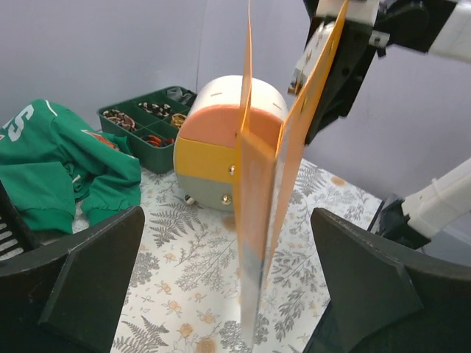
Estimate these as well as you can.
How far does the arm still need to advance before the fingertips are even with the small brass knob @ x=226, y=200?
25.7 cm
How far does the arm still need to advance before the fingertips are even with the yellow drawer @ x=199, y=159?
28.5 cm
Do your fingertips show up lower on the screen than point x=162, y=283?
No
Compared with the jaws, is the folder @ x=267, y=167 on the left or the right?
Right
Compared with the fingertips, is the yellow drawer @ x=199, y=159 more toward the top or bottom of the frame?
Top
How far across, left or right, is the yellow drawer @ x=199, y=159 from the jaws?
Left: 5.7 cm
